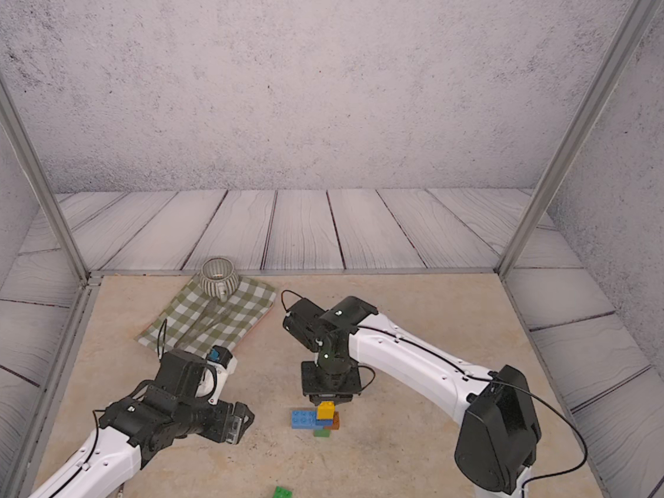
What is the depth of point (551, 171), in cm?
101.6
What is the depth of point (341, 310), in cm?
64.0
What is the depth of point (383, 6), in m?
0.792
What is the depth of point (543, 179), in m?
1.044
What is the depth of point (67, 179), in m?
1.051
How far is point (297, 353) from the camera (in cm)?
106.6
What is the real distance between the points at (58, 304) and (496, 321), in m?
1.130
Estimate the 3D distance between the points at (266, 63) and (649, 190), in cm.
73.6
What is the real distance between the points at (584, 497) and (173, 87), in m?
1.137
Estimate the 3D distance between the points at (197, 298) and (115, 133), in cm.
43.4
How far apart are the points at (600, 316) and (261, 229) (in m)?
0.781
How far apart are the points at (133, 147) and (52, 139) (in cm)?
17.4
